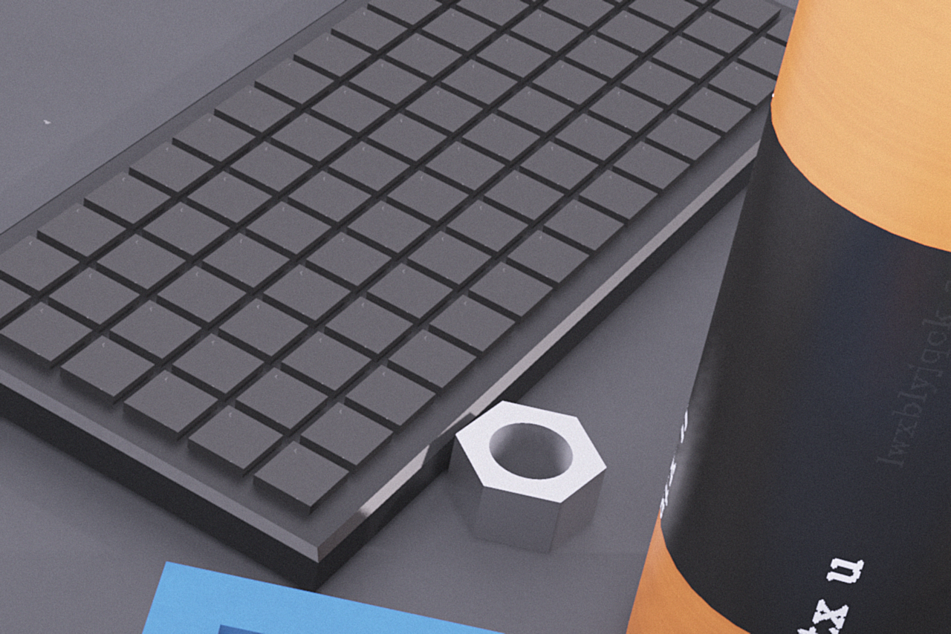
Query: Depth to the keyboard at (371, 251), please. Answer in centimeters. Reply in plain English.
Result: 71.1 cm or so.
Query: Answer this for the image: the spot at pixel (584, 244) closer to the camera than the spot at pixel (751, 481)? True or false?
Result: False.
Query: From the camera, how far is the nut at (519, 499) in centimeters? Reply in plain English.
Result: Roughly 64.7 cm.
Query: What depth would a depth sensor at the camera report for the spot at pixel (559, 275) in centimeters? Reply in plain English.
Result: 71.5 cm.
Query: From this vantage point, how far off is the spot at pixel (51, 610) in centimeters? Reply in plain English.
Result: It's roughly 61.6 cm from the lens.
